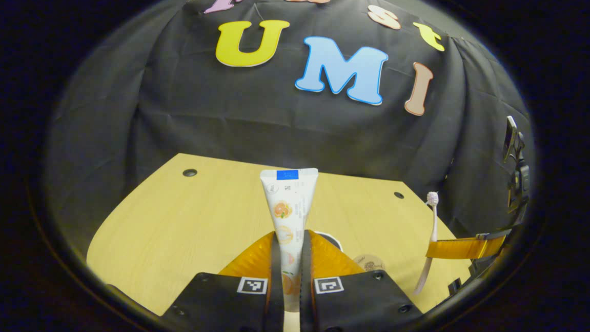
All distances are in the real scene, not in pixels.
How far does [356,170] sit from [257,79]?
2.169 ft

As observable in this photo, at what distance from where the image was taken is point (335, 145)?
2.388 feet

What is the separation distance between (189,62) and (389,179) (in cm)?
122.8

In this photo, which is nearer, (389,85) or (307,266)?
(307,266)

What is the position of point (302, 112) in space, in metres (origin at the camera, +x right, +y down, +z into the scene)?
(0.034, -0.261, 0.667)

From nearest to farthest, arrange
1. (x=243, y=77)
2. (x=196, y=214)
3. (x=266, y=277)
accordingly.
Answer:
(x=266, y=277)
(x=196, y=214)
(x=243, y=77)

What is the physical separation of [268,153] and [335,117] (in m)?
0.353

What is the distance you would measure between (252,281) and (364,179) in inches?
31.95

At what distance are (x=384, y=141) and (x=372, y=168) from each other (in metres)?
0.162

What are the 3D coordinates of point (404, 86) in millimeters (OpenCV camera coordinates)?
(565, -460, 605)

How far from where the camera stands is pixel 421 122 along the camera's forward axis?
63.9 cm

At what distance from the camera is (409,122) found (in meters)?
0.675

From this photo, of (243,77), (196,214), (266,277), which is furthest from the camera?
(243,77)

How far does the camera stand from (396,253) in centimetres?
34.1

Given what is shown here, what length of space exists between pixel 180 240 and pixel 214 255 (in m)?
0.096

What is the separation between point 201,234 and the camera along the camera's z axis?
1.025ft

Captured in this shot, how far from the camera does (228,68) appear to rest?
1.796ft

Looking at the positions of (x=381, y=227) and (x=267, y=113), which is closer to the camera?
(x=381, y=227)

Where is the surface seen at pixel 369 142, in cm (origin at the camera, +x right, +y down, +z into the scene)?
(35.9, -12.5, 72.1)

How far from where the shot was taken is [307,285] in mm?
65

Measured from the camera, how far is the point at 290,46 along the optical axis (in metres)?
0.527

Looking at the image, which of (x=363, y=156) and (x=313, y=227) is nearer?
(x=313, y=227)

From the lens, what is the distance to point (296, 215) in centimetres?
10.3
